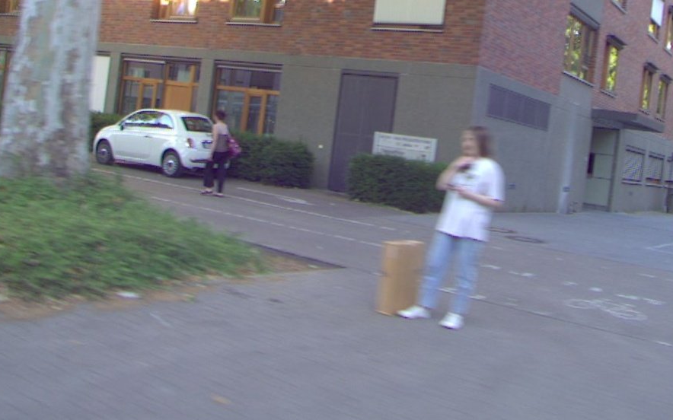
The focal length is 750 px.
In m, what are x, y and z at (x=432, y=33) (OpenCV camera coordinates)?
(2.34, -4.10, 17.72)

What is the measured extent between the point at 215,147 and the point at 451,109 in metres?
5.88

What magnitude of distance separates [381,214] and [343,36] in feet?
20.2

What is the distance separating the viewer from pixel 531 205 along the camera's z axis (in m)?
21.1

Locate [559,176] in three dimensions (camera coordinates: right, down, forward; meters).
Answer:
(6.89, -0.99, 22.78)

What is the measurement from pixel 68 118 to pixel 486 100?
12.0m

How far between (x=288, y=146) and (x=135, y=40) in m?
8.30

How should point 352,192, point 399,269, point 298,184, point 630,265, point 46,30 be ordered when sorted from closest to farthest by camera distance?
point 399,269 → point 46,30 → point 630,265 → point 352,192 → point 298,184

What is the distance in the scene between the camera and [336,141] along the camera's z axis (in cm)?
1938

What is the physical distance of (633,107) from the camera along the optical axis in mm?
29226

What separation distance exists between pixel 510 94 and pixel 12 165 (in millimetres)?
13994

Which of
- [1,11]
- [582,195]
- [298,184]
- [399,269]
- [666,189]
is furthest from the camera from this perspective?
[666,189]

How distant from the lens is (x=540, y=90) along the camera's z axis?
2052cm

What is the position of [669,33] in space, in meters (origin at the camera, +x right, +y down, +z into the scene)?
(15.21, -7.72, 32.86)

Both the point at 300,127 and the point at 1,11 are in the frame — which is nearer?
the point at 300,127

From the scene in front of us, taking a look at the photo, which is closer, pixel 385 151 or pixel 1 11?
pixel 385 151

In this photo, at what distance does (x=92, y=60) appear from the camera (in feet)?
26.3

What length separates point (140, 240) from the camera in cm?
650

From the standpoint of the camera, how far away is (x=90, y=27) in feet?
25.3

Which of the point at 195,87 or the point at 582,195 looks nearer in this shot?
the point at 195,87

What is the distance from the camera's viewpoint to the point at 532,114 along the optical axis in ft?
66.7

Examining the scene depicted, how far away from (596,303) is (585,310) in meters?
0.51

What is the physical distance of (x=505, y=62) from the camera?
18285 millimetres
